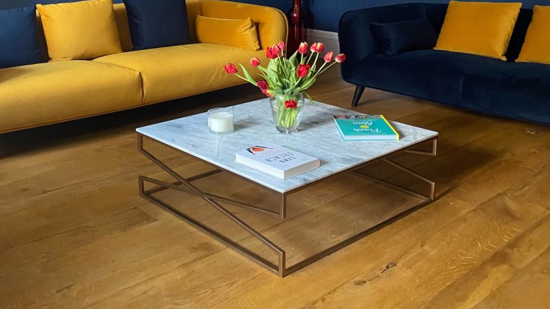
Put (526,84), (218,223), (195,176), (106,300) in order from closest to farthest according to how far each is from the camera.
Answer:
(106,300), (218,223), (195,176), (526,84)

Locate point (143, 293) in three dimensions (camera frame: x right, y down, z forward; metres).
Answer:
(-0.43, 0.46, 1.78)

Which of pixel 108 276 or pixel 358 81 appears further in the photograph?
pixel 358 81

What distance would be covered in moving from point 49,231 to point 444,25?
126 inches

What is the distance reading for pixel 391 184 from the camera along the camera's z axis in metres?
2.62

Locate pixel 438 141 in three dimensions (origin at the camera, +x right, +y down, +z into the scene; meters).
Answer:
(1.00, -0.08, 3.30)

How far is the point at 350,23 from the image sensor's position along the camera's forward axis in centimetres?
387

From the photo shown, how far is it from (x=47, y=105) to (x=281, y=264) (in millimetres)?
1713

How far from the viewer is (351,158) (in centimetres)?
205

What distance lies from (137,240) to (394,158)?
1.53m

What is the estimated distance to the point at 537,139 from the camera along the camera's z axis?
10.9ft

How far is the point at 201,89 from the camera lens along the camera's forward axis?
3.58m

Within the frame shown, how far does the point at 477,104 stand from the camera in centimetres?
341

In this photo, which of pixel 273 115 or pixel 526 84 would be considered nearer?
pixel 273 115

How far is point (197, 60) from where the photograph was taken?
138 inches

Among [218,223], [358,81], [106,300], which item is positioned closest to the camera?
[106,300]

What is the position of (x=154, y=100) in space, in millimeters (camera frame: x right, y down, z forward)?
(-757, -341, 3368)

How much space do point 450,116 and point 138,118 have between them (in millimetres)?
2154

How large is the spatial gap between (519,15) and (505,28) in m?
0.20

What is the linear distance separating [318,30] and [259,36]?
1.96m

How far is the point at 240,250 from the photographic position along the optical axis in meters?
2.03

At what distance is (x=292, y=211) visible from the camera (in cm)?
236

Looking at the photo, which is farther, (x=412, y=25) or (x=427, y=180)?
(x=412, y=25)
